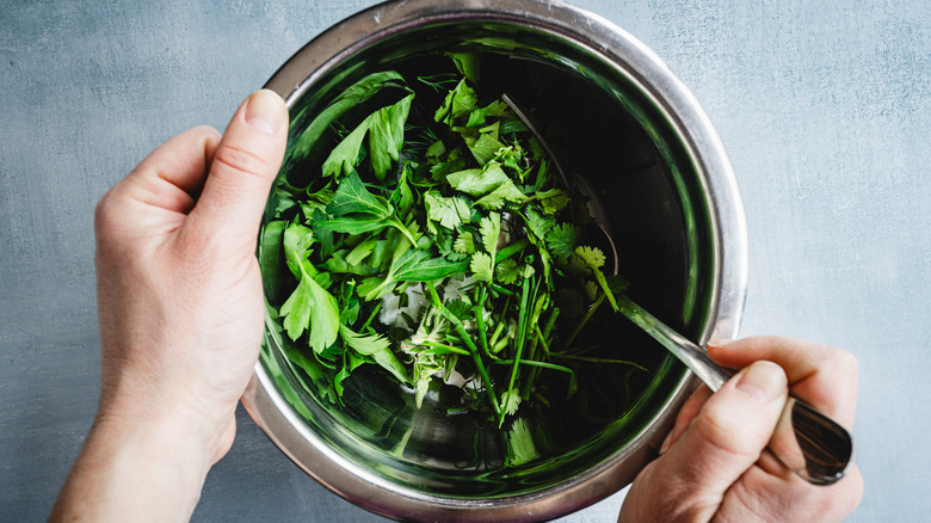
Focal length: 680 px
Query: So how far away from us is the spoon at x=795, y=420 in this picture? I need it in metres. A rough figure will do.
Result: It's roughly 0.29 metres from the lens.
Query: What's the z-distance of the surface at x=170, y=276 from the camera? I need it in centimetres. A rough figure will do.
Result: The camera is 33 centimetres from the surface at x=170, y=276.
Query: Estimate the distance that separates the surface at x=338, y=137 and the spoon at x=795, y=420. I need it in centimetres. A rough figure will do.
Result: My estimate is 28 centimetres.
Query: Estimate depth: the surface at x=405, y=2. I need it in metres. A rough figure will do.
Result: Close to 0.34 metres.
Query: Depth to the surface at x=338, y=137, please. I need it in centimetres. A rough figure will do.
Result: 40 centimetres or so.
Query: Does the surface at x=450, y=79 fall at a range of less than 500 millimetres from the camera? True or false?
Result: True.
